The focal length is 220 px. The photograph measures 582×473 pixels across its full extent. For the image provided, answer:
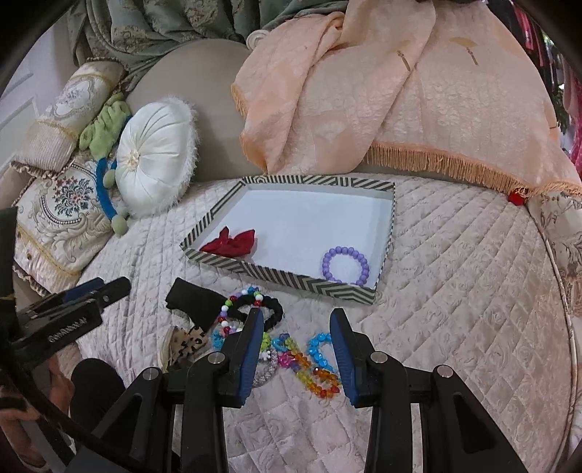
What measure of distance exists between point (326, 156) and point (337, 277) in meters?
0.292

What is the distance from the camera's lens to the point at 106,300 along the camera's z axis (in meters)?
0.137

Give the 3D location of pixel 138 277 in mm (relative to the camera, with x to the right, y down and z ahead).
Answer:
(-326, 40, 395)

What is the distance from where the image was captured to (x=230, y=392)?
0.208ft

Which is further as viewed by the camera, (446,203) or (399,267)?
(446,203)

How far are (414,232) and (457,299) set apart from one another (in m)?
0.129

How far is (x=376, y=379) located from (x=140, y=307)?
39.9 centimetres

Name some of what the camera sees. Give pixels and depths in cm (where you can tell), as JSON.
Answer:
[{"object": "striped tray", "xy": [280, 280], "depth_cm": 28.9}, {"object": "quilt", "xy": [455, 291], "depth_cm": 22.8}, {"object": "purple bracelet", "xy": [345, 265]}]

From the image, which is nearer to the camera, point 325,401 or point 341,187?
point 325,401

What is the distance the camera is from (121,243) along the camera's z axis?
53.3 cm

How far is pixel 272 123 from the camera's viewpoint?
433 millimetres

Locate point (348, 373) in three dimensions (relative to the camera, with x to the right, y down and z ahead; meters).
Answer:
(0.022, 0.045, 0.078)

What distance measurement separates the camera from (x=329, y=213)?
37.8cm

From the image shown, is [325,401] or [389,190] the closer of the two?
[325,401]

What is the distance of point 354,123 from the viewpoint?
0.371m

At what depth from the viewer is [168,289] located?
34.5 centimetres

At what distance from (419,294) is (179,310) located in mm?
338

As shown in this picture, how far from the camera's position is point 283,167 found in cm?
51.7
